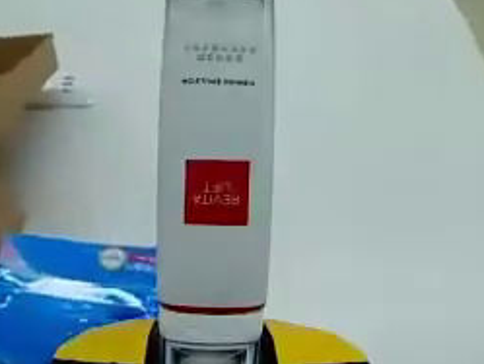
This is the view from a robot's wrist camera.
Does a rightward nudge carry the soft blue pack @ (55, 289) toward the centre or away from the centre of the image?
toward the centre
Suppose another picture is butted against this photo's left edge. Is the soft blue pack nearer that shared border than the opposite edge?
yes
